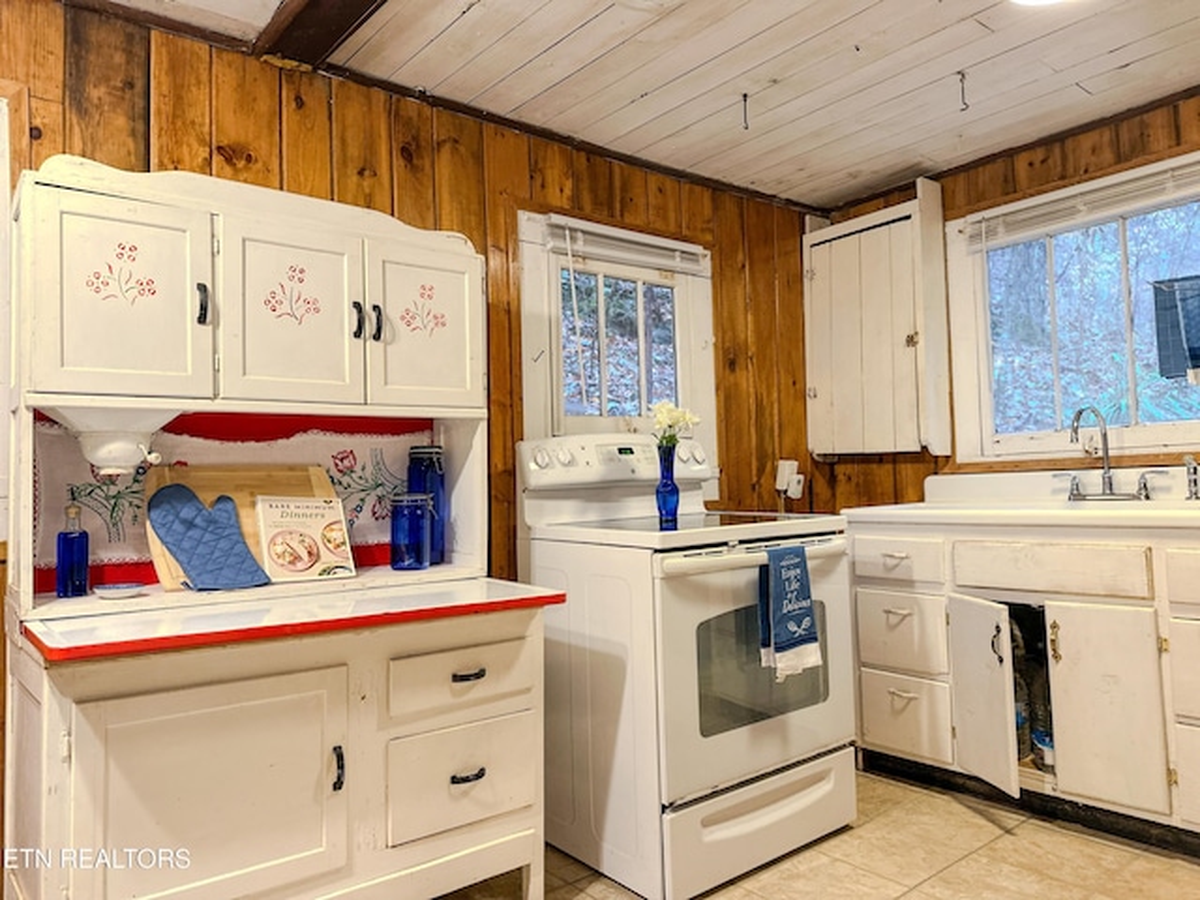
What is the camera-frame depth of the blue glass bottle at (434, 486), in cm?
227.8
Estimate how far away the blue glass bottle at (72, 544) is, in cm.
177.3
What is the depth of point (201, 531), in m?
1.910
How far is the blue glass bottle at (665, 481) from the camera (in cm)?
241.6
